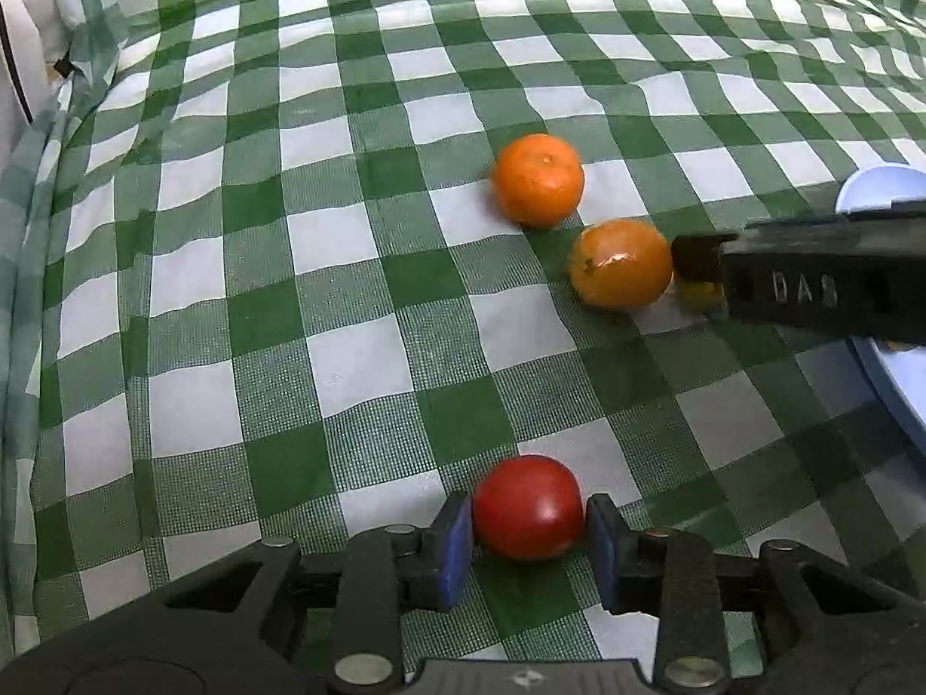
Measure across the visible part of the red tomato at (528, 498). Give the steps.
Physical span ≈ 2.9 cm
Endpoints: (528, 455), (528, 561)
Span in the image = 561 - 455 = 106 px
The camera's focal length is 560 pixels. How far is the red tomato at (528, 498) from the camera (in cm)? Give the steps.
Depth = focal length · physical span / span in the image = 560 · 2.9 / 106 = 15.3 cm
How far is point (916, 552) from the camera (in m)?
0.177
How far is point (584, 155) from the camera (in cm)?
25.1
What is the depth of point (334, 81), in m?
0.255
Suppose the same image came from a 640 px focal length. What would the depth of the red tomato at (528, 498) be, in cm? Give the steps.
Depth = focal length · physical span / span in the image = 640 · 2.9 / 106 = 17.5 cm
